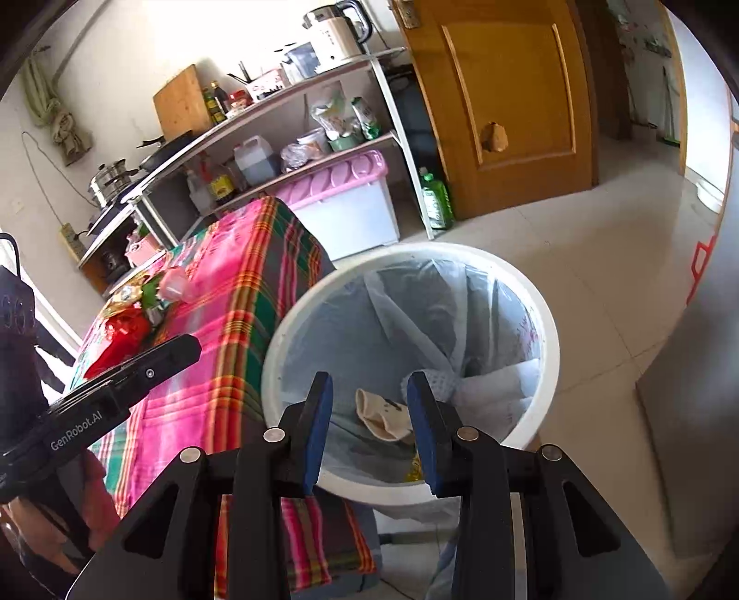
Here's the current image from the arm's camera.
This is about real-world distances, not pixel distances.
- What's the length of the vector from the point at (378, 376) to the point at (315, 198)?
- 777 mm
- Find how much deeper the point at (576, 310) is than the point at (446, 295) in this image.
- 359 mm
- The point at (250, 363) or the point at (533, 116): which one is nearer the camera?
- The point at (250, 363)
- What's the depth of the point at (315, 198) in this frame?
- 938 mm
